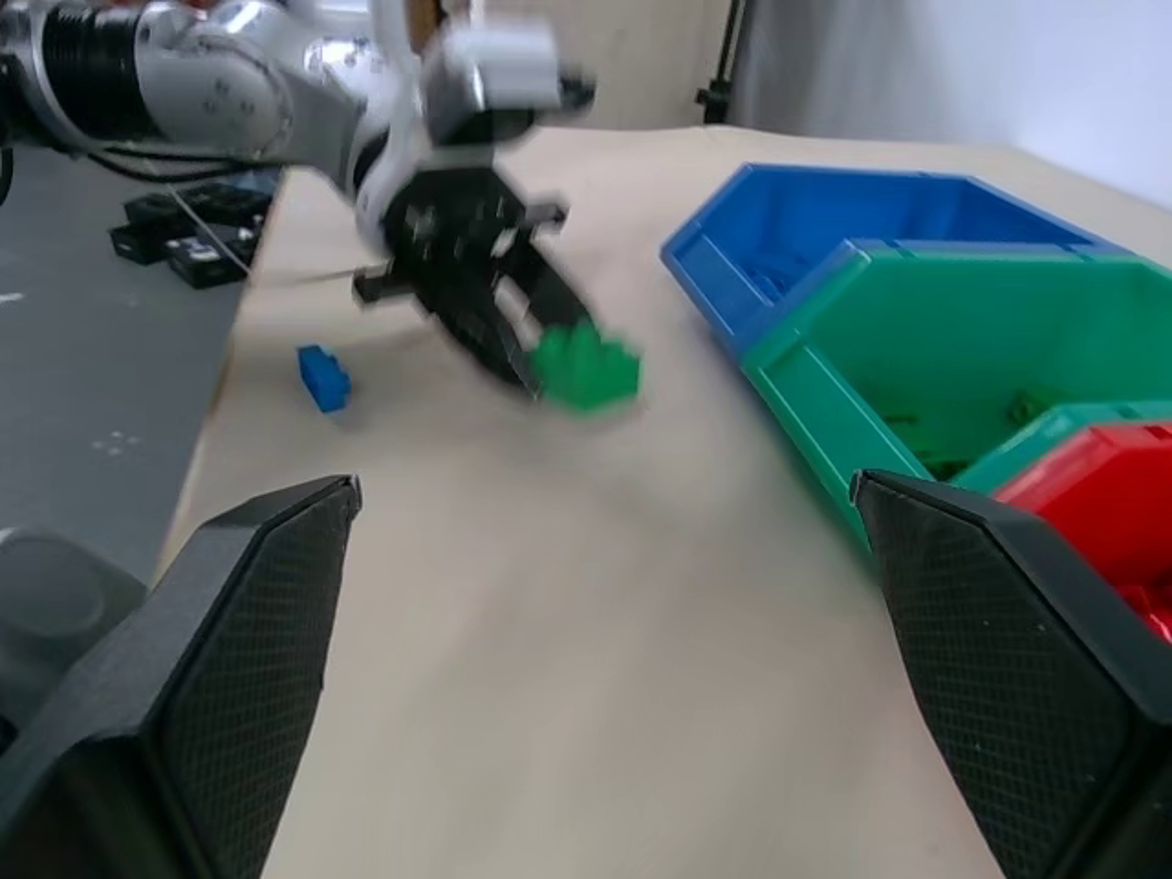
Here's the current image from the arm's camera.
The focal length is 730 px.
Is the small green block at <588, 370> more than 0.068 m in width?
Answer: no
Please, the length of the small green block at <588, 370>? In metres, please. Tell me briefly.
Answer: The length of the small green block at <588, 370> is about 0.040 m.
